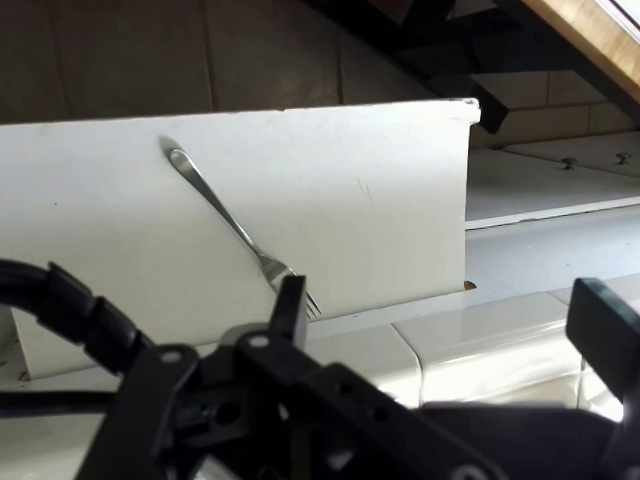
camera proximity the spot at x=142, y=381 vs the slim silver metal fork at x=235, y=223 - The spot at x=142, y=381
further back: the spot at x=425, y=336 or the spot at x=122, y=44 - The spot at x=122, y=44
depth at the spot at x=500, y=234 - 66.6 cm
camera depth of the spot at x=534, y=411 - 9.3 cm
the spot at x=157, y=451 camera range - 8.3 cm
